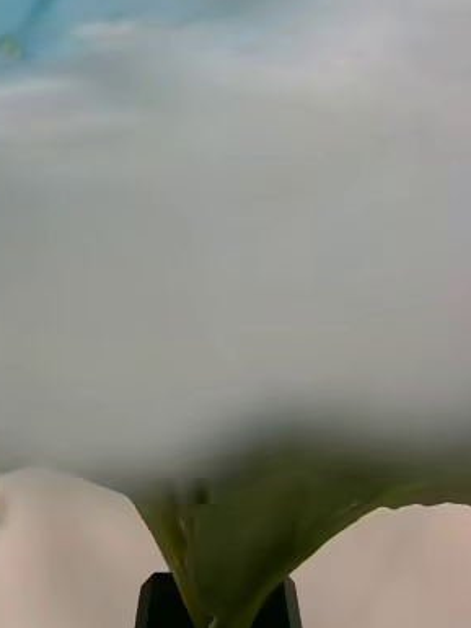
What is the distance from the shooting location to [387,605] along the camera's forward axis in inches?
12.30

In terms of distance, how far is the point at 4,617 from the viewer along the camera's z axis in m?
0.526

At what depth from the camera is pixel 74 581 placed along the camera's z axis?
0.483m

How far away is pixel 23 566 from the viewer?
53.7cm

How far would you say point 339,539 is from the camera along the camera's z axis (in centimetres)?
34.4

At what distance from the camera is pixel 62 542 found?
0.514m

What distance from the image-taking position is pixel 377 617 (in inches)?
12.33

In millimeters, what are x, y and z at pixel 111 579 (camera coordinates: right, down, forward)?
(-87, 185, 454)

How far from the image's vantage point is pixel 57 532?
1.722ft

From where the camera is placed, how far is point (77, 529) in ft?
1.665
